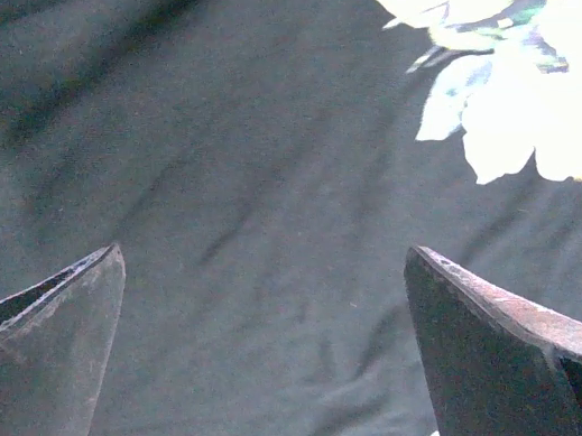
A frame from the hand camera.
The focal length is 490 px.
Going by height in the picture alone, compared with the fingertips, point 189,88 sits higher.
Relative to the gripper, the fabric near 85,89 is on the left.
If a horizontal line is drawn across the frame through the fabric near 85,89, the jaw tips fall below it.
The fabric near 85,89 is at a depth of 16.7 cm.
